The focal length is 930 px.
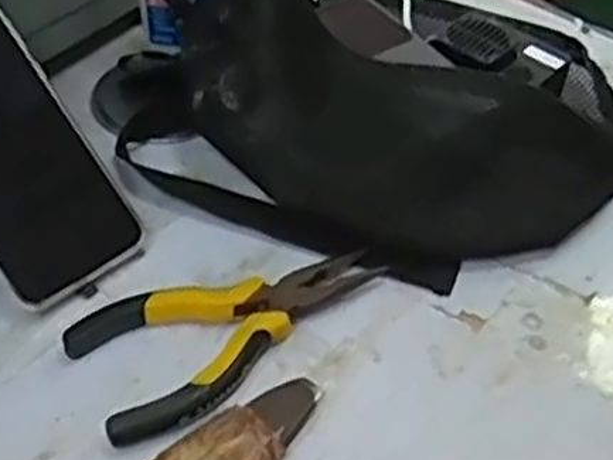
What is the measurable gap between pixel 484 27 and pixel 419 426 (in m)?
0.260

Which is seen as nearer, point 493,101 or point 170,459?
point 170,459

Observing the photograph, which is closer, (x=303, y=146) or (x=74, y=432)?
(x=74, y=432)

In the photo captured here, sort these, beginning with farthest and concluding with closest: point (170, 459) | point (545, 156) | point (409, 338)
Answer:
point (545, 156)
point (409, 338)
point (170, 459)

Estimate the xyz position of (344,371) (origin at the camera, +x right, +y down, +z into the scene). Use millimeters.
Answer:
(18, 67, 440)

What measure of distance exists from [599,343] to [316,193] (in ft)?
0.533

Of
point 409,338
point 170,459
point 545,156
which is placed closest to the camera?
point 170,459

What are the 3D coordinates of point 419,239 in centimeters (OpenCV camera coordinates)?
(6.0, 0.5, 48.7)

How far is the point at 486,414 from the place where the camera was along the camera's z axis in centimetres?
43.0

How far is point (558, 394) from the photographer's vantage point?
0.439 meters

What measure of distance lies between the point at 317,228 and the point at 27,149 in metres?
0.153

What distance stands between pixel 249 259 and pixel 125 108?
136 millimetres

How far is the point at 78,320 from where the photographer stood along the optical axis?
1.439 ft

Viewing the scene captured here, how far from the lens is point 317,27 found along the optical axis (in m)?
0.506

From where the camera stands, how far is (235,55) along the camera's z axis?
19.69 inches

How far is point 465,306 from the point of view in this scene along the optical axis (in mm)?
472

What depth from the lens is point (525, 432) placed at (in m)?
0.424

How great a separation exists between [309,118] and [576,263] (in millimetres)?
164

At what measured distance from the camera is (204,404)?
41.1cm

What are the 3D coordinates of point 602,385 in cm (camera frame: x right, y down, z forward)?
(14.3, 7.5, 44.4)

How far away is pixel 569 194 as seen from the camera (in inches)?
20.13

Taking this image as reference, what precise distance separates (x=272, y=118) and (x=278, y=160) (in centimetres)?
2.2
